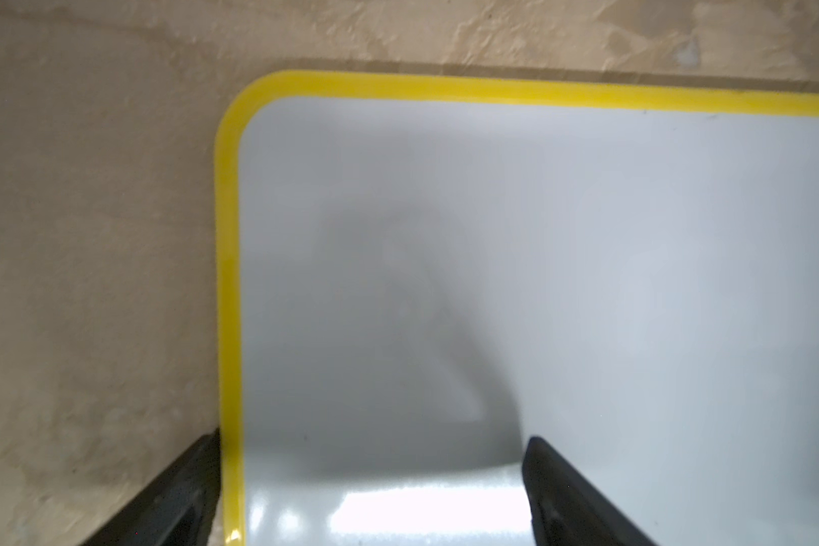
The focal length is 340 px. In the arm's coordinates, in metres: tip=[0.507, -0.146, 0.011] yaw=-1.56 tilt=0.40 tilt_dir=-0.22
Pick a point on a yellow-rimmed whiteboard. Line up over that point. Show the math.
Yellow-rimmed whiteboard: pixel (584, 264)
Spot straight below the gripper: (376, 454)
Offset right in the image ≈ 0.053 m
Offset up in the image ≈ 0.050 m
Image right, in the arm's axes = (cos(yaw), sin(yaw)) = (cos(-1.56), sin(-1.56)) = (0.011, -1.000)
Image up, in the arm's axes = (-sin(yaw), cos(yaw)) = (1.000, 0.011)
Move = offset right * image right + offset up * image up = 0.053 * (0.011, -1.000) + 0.050 * (1.000, 0.011) = (0.051, -0.052) m
New position = tip + move = (0.507, -0.146) + (0.051, -0.052) = (0.558, -0.198) m
Length of the move = sqrt(0.051^2 + (-0.052)^2) = 0.073 m
Lined up already (within 0.02 m)? 0.073 >= 0.02, so no
